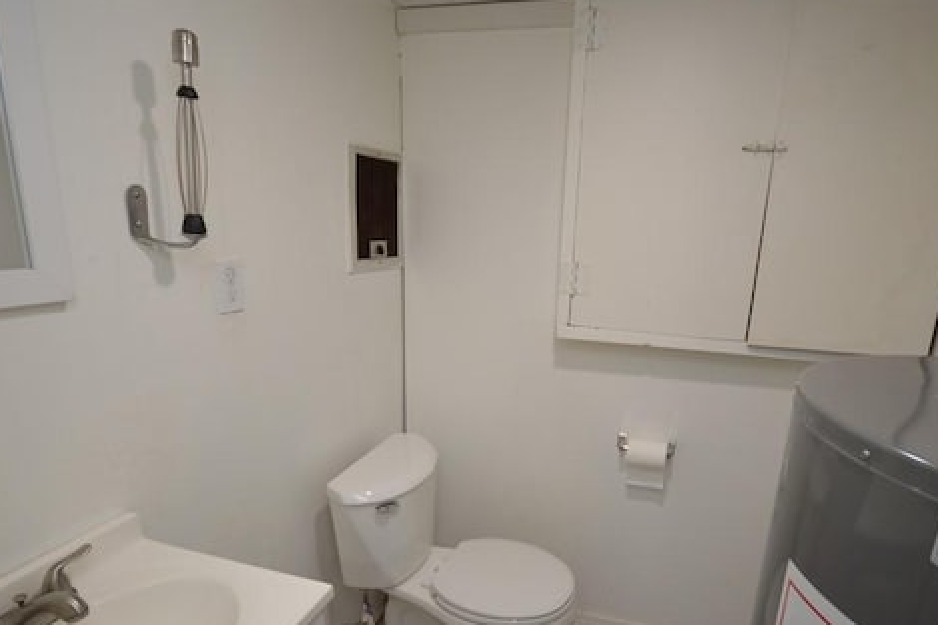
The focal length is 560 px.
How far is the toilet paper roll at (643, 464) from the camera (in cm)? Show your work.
Endpoints: (646, 437), (646, 489)
True size ≈ 16.9 cm
Apparent size = 489 - 437 = 52 px
Depth = focal length * true size / apparent size = 560 * 16.9 / 52 = 182.0 cm
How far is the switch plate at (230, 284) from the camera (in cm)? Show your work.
Endpoints: (229, 260), (231, 314)
True size ≈ 11.9 cm
Apparent size = sqrt((231 - 229)^2 + (314 - 260)^2) = 54 px
Depth = focal length * true size / apparent size = 560 * 11.9 / 54 = 123.4 cm
